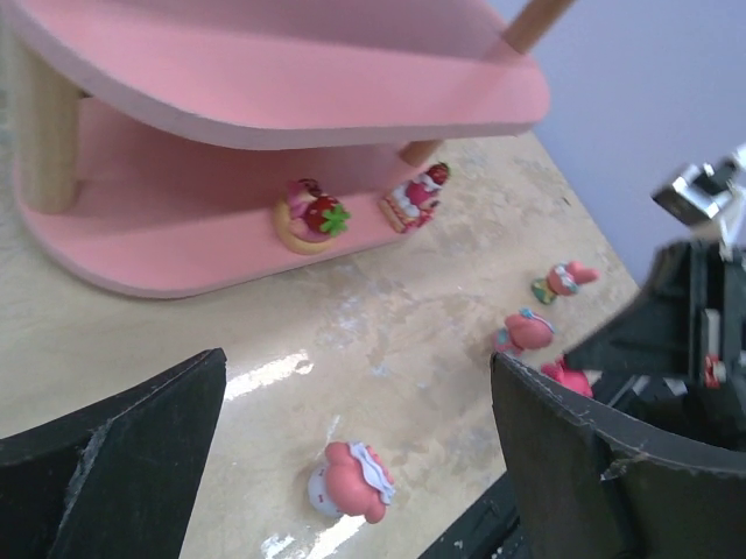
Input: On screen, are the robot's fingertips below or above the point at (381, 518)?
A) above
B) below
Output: A) above
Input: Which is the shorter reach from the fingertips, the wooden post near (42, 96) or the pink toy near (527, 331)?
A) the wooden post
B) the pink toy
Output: A) the wooden post
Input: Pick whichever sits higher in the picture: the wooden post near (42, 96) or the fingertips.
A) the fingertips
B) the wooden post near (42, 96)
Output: B) the wooden post near (42, 96)
